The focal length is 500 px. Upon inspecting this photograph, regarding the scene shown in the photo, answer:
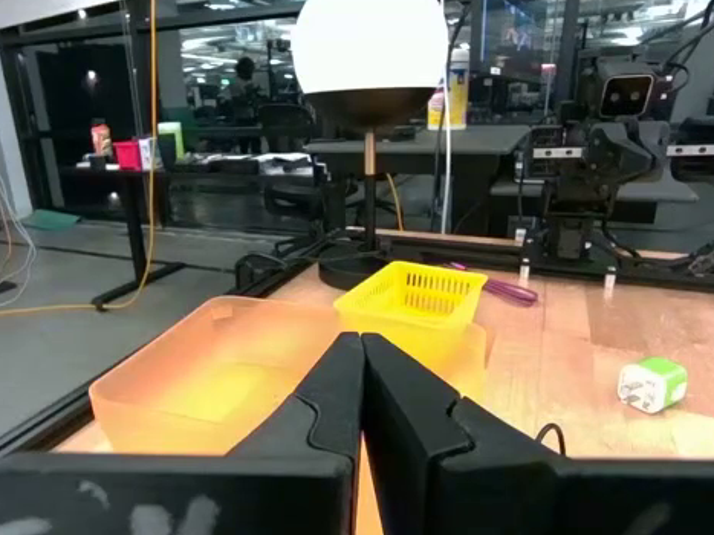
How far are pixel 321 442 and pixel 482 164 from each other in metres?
1.053

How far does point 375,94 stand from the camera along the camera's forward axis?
1.961ft

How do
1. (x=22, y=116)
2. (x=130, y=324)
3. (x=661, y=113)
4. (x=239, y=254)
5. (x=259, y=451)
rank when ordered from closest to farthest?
(x=259, y=451)
(x=661, y=113)
(x=130, y=324)
(x=239, y=254)
(x=22, y=116)

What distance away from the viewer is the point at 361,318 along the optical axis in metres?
0.449

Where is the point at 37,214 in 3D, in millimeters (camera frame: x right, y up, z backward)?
(-3045, 504, -4437)

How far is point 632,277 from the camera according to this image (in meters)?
0.692

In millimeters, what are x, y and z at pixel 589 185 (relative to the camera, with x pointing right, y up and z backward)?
(289, 103, -646)

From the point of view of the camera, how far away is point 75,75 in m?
4.010

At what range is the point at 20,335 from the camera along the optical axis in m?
2.398

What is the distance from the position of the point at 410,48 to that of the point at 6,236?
4.803 meters

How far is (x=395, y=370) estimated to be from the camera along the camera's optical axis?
87 mm

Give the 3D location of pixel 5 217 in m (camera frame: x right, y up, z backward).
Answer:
(-3.213, 0.455, -4.223)

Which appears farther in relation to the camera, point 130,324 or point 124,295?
point 124,295

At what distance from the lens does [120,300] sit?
2856 mm

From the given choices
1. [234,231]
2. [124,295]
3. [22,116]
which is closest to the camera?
[124,295]

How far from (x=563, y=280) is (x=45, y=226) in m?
4.983

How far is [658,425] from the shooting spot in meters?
0.402

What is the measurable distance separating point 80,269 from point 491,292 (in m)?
3.450

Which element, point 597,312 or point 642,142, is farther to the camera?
point 597,312

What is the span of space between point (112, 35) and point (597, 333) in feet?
14.325

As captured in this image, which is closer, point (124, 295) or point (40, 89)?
point (124, 295)

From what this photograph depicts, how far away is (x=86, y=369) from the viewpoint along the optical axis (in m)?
2.097

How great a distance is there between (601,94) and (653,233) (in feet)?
2.019
